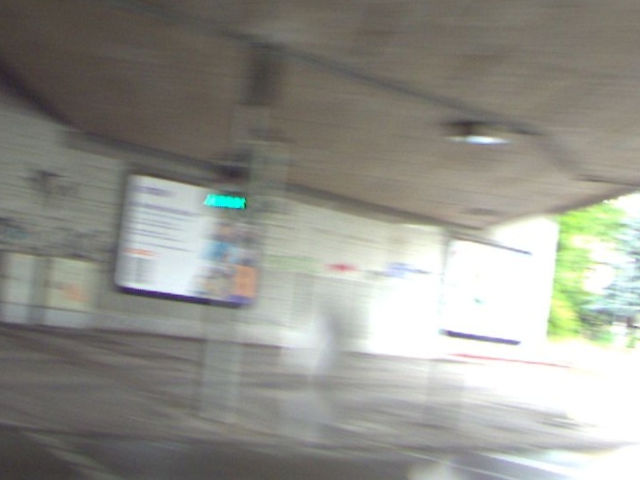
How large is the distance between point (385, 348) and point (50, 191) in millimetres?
10609

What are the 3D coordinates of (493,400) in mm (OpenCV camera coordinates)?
(2813, 2591, 15836)

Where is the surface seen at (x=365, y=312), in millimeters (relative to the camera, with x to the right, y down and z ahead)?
(1149, 1901, 25120)

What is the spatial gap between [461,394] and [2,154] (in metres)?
10.4

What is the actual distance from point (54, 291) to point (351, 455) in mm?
11295

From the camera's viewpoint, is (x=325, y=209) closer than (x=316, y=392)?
No

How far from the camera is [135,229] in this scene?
20.6 meters

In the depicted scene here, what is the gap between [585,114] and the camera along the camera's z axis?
490 inches

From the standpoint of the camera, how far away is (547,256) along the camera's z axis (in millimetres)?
29663

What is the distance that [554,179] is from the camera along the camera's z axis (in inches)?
689

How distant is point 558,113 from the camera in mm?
12566

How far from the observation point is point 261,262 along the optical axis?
23.0 meters

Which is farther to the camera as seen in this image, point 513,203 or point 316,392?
point 513,203

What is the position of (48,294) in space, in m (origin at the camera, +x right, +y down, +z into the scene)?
(-5.86, 1.12, 18.97)

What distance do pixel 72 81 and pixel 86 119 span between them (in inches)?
140

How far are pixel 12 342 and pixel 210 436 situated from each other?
657 cm

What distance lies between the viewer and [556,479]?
9.70 m

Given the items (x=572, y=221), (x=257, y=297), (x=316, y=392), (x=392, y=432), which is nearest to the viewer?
(x=392, y=432)

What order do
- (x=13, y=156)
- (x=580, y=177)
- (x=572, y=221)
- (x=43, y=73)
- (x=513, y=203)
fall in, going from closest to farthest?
(x=43, y=73) < (x=580, y=177) < (x=13, y=156) < (x=513, y=203) < (x=572, y=221)

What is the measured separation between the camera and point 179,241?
2139 cm

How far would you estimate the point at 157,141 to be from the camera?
64.0 feet

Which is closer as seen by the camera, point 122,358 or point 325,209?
point 122,358

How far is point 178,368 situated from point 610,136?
22.8 feet
